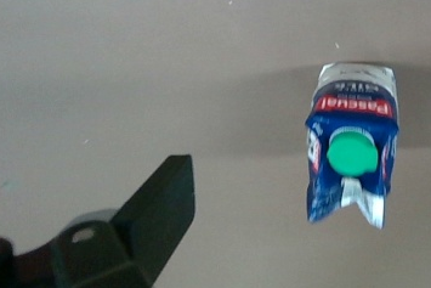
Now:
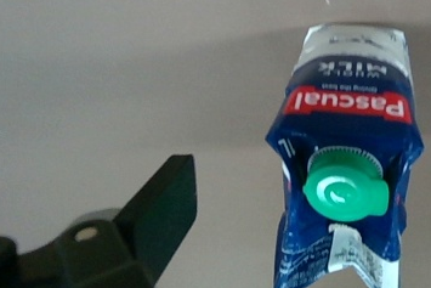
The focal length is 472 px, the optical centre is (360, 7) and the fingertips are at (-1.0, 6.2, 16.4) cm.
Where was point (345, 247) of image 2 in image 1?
[351, 190]
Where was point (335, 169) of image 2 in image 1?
[346, 143]
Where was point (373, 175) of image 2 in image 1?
[368, 146]
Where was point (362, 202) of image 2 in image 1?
[361, 161]
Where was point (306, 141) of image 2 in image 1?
[328, 126]
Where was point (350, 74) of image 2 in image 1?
[354, 90]
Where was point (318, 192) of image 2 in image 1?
[335, 156]
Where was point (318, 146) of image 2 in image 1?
[336, 129]
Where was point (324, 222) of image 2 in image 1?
[338, 177]
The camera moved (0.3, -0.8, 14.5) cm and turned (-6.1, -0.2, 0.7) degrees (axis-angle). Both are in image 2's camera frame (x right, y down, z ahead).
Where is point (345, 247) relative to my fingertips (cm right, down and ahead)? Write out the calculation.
In image 1: (351, 190)
Lens distortion: small
With the camera's turn undone = (351, 190) rotated by (6.1, 0.2, -0.7) degrees = (355, 134)
Disparity in y = 134 - 247 = -113 px
Pixels from centre = 134 - 7 = 127 px
Depth = (focal length * move down - pixels from centre * move ahead) / disparity = (472 * (-0.8) - 127 * 14.5) / (-113) = (-377.6 - 1841.5) / (-113) = -2219.1 / (-113) = 19.6 cm
Right of the camera = (x - centre x) * depth / focal length = (345 - 360) * 19.6 / 472 = -0.6 cm
Down from the camera = (y - centre y) * depth / focal length = (247 - 7) * 19.6 / 472 = 10.0 cm
From the fingertips = (right, down, depth) - fingertips = (-0.6, 10.0, 19.6) - (-1.0, 6.2, 16.4) = (0.4, 3.8, 3.2) cm
Is that point where the fingertips would close? no
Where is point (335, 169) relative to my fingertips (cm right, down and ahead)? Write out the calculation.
In image 1: (346, 143)
Lens distortion: small
With the camera's turn undone = (346, 143) rotated by (6.1, 0.2, -0.7) degrees = (349, 90)
Disparity in y = 90 - 169 = -79 px
Pixels from centre = 90 - 7 = 83 px
Depth = (focal length * move down - pixels from centre * move ahead) / disparity = (472 * (-0.8) - 83 * 14.5) / (-79) = (-377.6 - 1203.5) / (-79) = -1581.1 / (-79) = 20.0 cm
Right of the camera = (x - centre x) * depth / focal length = (335 - 360) * 20.0 / 472 = -1.1 cm
Down from the camera = (y - centre y) * depth / focal length = (169 - 7) * 20.0 / 472 = 6.9 cm
From the fingertips = (right, down, depth) - fingertips = (-1.1, 6.9, 20.0) - (-1.0, 6.2, 16.4) = (-0.1, 0.7, 3.6) cm
Is that point where the fingertips would close? no
